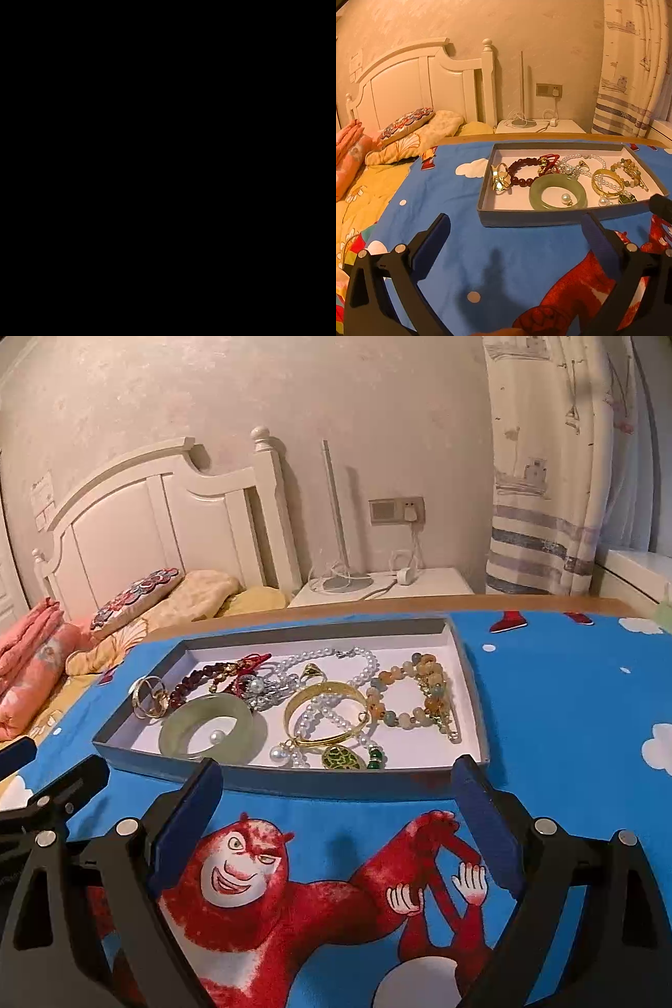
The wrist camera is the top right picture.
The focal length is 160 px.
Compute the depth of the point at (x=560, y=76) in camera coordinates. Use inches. 34.3 in
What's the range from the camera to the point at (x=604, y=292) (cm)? 9.6 cm
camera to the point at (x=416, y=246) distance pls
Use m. 0.069 m
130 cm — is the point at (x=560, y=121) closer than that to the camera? Yes
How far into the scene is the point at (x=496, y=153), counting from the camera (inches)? 12.0 in
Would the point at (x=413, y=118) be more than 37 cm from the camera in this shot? Yes
